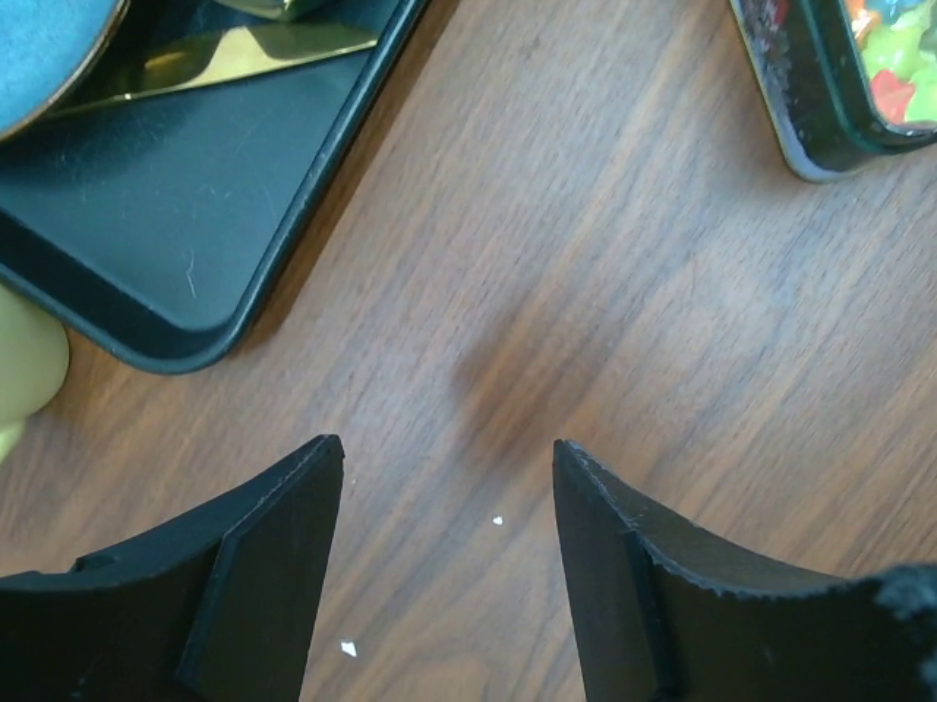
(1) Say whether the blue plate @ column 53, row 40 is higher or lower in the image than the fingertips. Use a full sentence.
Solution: The blue plate @ column 53, row 40 is higher in the image.
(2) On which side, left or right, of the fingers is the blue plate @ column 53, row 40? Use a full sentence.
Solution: In the photo, the blue plate @ column 53, row 40 is found to the left of the gripper.
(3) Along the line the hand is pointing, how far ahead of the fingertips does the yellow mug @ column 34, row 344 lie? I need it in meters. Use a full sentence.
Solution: Ignoring sideways offset, the yellow mug @ column 34, row 344 is ahead of the fingertips along the tool axis by 0.075 meters.
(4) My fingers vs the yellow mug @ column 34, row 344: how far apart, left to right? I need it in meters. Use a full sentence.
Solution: Laterally, the yellow mug @ column 34, row 344 lies away from the gripper tips by 0.170 meters left.
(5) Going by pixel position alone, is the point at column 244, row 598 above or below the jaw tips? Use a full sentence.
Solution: The point at column 244, row 598 appears below the jaw tips in the shot.
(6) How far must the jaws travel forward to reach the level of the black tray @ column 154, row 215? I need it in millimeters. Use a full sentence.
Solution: Moving straight along its axis, the tool tip reaches the level of the black tray @ column 154, row 215 after 120 millimeters.
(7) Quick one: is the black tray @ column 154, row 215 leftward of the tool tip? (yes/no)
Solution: Yes.
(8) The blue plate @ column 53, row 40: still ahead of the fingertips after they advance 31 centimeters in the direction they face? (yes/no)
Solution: No.
